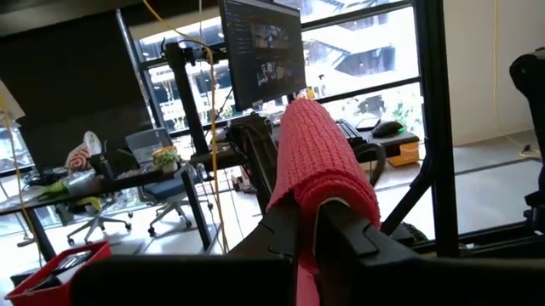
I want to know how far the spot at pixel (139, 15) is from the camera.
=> 2.97 meters
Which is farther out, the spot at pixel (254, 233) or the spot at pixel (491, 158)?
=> The spot at pixel (491, 158)
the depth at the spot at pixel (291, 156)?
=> 0.11 meters
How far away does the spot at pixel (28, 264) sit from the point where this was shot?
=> 2.63 meters
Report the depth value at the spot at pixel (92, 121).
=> 3.17 meters
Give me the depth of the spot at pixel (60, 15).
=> 2.89 meters
